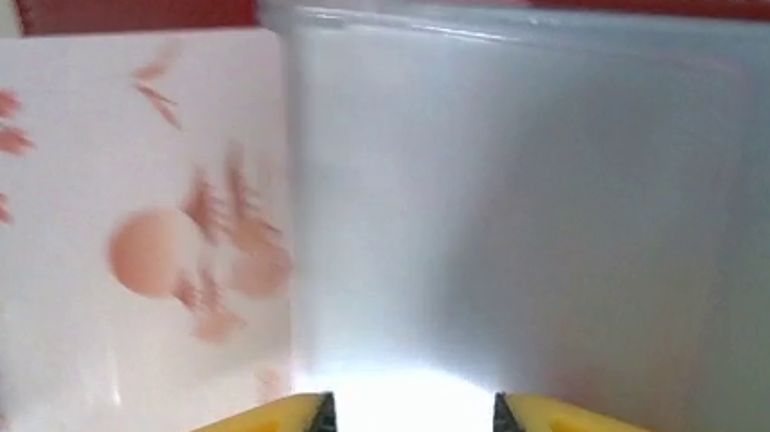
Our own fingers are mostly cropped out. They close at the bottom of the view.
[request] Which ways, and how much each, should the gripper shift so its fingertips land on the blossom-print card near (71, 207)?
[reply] left 45 millimeters, up 27 millimeters and forward 11 millimeters
